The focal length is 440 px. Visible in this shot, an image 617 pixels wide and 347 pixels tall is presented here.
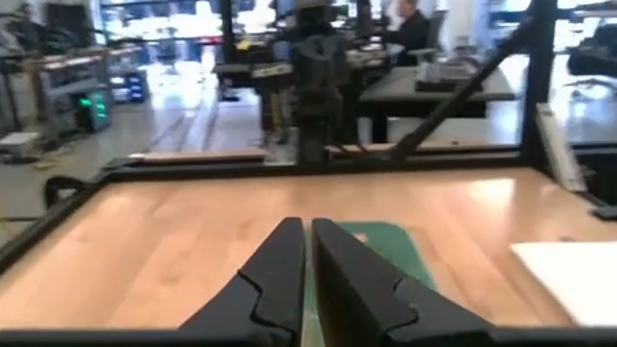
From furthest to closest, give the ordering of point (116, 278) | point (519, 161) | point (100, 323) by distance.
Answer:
point (519, 161)
point (116, 278)
point (100, 323)

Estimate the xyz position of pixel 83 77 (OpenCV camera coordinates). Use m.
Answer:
(-2.235, -0.959, 4.187)

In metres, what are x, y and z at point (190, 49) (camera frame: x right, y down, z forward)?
(-1.261, -1.317, 4.586)

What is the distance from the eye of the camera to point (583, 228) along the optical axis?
0.535 meters

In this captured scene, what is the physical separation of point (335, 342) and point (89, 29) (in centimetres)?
519.4

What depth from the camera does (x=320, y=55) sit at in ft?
1.741

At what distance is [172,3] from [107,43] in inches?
33.15

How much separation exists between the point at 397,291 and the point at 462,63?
1.336 meters

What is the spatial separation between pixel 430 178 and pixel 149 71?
4.454 metres

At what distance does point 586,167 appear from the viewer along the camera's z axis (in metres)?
0.736

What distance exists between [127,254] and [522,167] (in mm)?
616

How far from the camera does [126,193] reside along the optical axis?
0.686 m

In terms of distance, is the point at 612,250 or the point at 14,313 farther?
the point at 612,250

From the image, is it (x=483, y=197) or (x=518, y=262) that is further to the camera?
(x=483, y=197)

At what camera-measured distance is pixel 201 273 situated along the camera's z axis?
1.509 feet

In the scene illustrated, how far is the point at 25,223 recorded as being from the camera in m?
2.438

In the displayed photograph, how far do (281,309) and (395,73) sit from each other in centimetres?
134.7

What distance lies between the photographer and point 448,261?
471mm

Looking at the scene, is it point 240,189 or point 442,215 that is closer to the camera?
point 442,215

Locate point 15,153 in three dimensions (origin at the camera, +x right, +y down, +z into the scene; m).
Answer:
(-2.611, -0.176, 3.703)

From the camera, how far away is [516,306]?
0.397 meters

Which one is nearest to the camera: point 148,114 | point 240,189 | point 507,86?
point 240,189

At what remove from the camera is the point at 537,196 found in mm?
627
